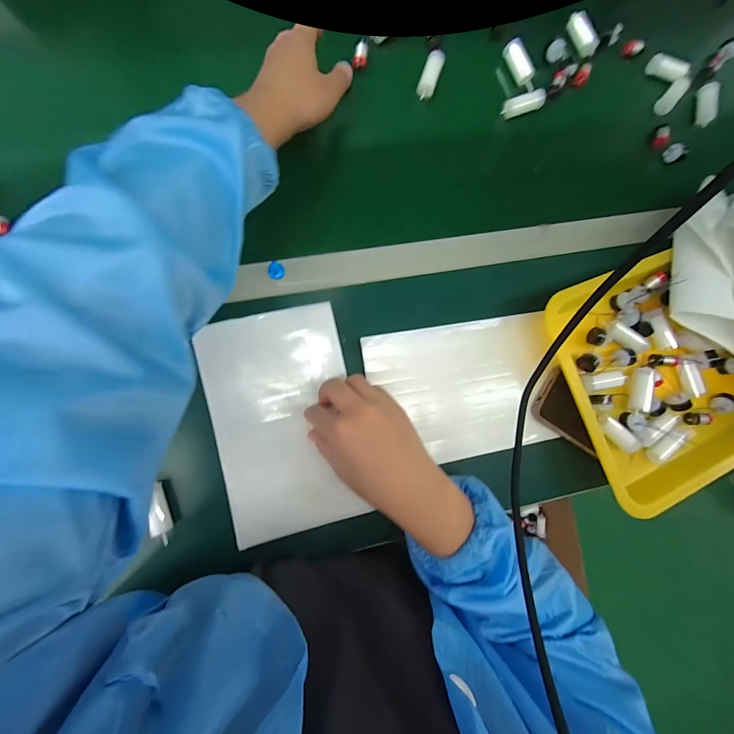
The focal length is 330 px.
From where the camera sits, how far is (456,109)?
0.43 metres

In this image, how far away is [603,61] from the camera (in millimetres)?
480

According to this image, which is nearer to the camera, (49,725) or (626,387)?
(49,725)

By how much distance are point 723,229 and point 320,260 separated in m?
0.45

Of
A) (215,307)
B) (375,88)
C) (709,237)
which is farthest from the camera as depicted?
(375,88)

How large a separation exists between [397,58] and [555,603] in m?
0.64

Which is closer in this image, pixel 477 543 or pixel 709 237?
pixel 477 543

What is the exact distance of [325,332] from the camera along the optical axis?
0.38 meters

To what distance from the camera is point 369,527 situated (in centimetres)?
37.7

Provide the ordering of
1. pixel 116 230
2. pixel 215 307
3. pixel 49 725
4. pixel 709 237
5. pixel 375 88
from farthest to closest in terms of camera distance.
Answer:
pixel 375 88, pixel 709 237, pixel 215 307, pixel 116 230, pixel 49 725

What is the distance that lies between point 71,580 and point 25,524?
3.9 centimetres

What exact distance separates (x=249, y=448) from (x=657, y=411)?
18.22 inches

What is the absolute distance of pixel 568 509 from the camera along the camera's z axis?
803 millimetres

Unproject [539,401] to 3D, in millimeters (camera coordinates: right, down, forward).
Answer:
(202, 41, 391)

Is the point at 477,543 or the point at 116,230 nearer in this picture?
the point at 116,230

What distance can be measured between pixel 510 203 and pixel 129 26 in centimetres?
78.0

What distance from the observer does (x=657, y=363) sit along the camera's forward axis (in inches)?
15.79

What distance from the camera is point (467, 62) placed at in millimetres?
442

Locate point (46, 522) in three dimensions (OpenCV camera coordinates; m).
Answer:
(-0.129, 0.063, 0.135)

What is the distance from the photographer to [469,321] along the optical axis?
403mm

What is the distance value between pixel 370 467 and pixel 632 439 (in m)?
0.31

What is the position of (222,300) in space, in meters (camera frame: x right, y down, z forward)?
(-0.122, -0.056, 0.282)

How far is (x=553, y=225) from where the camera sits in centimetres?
42.8
